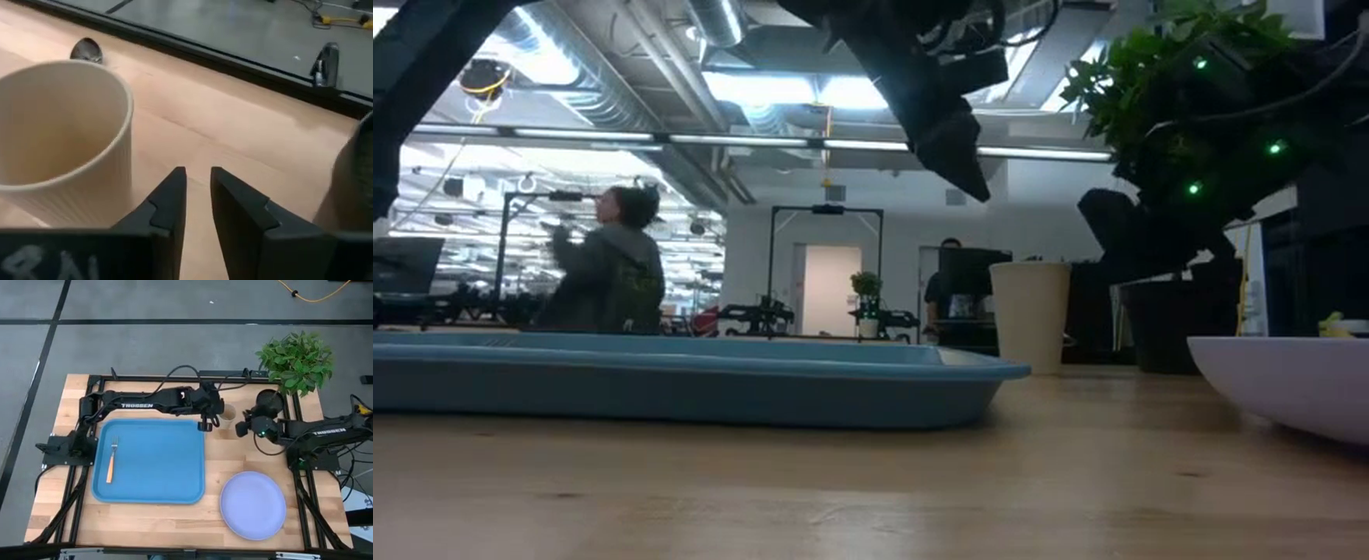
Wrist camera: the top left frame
<question>For alignment with the cup @ (41,133), how much vertical motion in the tool frame does the gripper need in centimeters?</question>
<answer>up: 0.3</answer>
<question>Where does the cup @ (41,133) sit laterally compared with the fingertips in centimeters?</question>
<answer>left: 9.3</answer>
<question>What is the projected distance from the fingertips to the cup @ (41,133) along the approach direction in centimeters?</question>
<answer>5.2</answer>
